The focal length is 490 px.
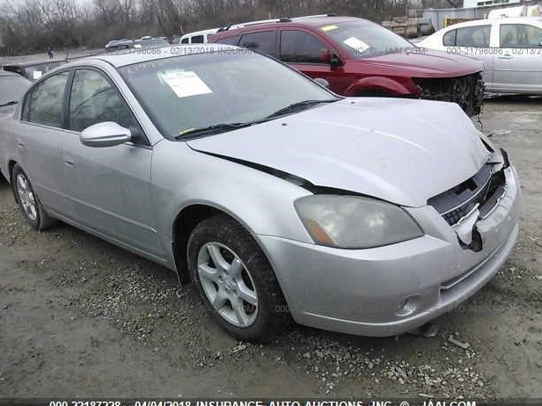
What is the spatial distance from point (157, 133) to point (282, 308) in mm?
1271

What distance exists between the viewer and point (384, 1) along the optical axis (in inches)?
1492

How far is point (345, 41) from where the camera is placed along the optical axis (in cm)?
656

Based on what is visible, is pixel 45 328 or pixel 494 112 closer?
pixel 45 328

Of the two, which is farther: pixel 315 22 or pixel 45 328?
pixel 315 22

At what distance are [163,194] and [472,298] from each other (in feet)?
6.21

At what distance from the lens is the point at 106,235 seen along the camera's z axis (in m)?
3.51

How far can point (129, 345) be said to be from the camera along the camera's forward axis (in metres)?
2.82

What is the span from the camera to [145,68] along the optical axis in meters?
3.28

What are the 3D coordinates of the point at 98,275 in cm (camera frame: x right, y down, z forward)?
(-129, 55, 370)

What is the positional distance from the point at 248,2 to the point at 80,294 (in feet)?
164

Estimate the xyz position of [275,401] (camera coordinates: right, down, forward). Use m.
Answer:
(0.02, 0.93, 2.30)

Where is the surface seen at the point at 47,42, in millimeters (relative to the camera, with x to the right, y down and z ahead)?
(-25138, -18096, 55443)

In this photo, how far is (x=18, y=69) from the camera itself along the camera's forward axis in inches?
423

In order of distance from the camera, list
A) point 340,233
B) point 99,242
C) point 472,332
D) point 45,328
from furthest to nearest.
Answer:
point 99,242
point 45,328
point 472,332
point 340,233

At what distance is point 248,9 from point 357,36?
4343 centimetres

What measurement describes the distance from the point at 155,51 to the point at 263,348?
2.34m

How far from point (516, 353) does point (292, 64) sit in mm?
5315

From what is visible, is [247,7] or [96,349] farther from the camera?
[247,7]

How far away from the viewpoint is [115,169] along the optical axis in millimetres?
3103

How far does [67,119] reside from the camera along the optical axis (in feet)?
12.1

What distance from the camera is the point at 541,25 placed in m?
8.33

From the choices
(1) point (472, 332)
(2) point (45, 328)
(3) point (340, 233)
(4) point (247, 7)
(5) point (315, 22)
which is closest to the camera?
(3) point (340, 233)
